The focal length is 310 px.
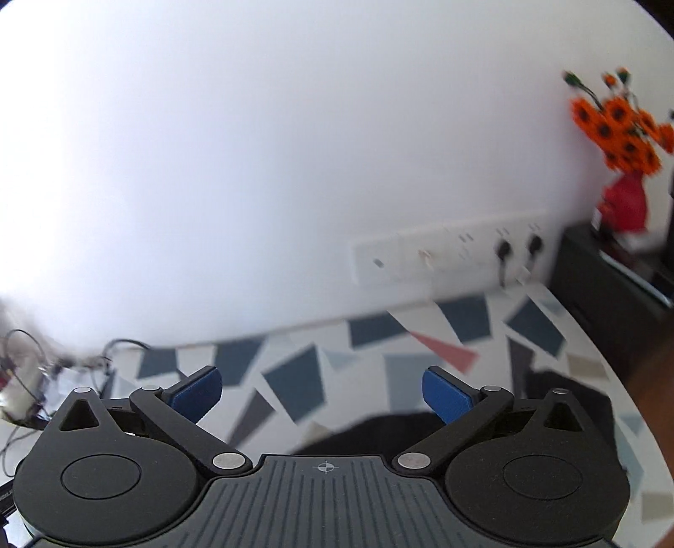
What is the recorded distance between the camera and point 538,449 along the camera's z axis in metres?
0.051

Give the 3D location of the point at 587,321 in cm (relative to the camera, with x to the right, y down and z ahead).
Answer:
(50.3, 5.4, 43.8)

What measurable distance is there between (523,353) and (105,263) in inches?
30.12

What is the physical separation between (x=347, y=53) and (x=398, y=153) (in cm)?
16.5

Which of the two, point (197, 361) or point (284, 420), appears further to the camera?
point (197, 361)

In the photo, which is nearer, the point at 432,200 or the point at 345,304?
the point at 432,200

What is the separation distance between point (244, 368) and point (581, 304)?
663 millimetres

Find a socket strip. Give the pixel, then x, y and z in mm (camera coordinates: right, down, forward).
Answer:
(446,253), at (219, -68, 520)

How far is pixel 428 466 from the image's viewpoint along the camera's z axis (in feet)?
0.179

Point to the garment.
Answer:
(595, 409)

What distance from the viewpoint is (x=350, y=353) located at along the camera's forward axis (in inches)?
21.77

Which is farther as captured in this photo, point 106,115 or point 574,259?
point 574,259

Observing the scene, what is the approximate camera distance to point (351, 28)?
1.019ft

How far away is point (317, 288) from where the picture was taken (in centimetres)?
54.1

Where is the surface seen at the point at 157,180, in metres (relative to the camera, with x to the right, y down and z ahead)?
(-0.247, -0.169, 0.407)

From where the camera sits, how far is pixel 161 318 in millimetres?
549

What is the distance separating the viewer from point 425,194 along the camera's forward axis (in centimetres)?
45.7

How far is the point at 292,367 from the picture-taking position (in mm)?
552

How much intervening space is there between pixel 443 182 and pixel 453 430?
0.460 metres

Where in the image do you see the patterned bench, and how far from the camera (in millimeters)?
[380,371], 511 millimeters
